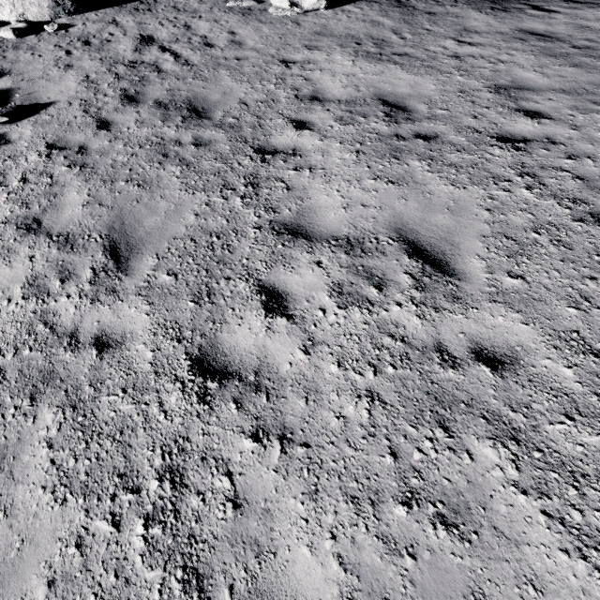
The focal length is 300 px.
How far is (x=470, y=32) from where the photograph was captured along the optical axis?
843 centimetres

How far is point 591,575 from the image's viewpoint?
1951mm

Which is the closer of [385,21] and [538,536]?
[538,536]

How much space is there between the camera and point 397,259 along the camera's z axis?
145 inches

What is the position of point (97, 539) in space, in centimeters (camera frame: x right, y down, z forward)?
(-164, 194, 243)

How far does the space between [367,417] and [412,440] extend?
402 mm

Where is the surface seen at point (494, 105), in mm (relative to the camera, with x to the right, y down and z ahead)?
(3665, -3665, 5652)

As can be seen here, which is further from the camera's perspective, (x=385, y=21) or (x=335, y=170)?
(x=385, y=21)

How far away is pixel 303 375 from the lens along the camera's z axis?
3014 mm

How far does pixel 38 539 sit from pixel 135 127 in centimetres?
678

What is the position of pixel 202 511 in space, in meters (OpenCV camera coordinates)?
(-0.80, 1.73, 2.45)

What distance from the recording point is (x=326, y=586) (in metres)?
2.08

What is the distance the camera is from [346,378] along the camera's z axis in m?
2.94

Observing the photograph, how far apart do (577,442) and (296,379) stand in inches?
92.4

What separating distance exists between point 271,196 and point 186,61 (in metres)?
6.41

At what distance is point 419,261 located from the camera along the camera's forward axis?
3631 millimetres

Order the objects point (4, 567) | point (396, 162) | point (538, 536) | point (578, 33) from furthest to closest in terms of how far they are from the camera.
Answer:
1. point (578, 33)
2. point (396, 162)
3. point (4, 567)
4. point (538, 536)

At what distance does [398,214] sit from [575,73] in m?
5.97

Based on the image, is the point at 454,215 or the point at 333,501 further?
the point at 454,215

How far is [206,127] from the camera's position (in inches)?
240

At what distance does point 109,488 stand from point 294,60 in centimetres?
959

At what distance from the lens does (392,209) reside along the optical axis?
4199mm

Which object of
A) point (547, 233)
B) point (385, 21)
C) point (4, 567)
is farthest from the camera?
point (385, 21)
